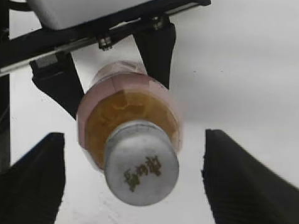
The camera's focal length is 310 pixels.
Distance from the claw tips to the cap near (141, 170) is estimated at 0.008 metres.
